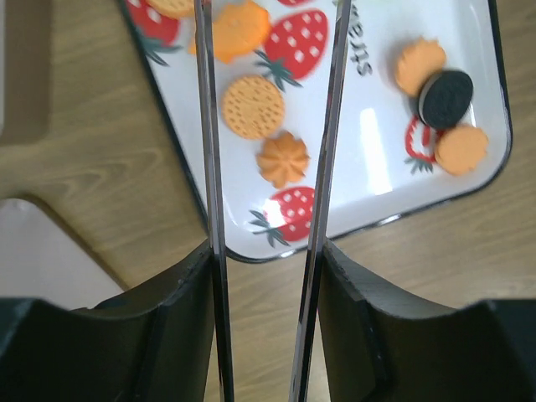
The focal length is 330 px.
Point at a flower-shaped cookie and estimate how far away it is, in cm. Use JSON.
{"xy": [283, 158], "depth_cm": 26.2}
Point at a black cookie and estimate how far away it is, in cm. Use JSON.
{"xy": [445, 96], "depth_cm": 25.1}
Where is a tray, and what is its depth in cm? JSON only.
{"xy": [386, 179], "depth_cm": 28.4}
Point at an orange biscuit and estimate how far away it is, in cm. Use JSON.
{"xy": [461, 150], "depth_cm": 26.6}
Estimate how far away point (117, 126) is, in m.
0.26
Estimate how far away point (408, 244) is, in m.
0.30
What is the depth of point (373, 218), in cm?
28.0
